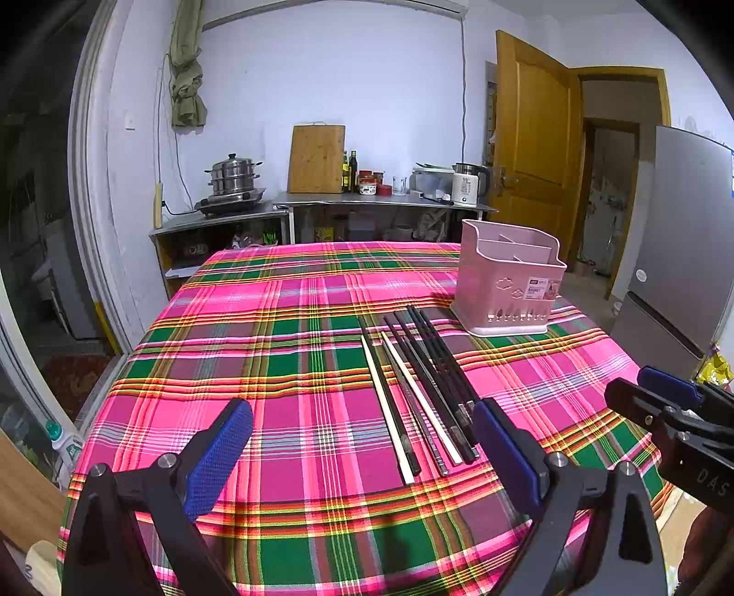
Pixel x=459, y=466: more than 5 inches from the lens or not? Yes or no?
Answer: yes
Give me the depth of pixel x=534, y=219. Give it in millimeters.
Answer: 1553 millimeters
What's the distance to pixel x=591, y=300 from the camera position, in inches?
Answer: 85.1 inches
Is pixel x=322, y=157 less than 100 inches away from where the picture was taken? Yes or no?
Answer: yes
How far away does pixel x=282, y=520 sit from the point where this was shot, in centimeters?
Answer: 16.0 centimeters
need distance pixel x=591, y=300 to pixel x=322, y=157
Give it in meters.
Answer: 2.744 meters
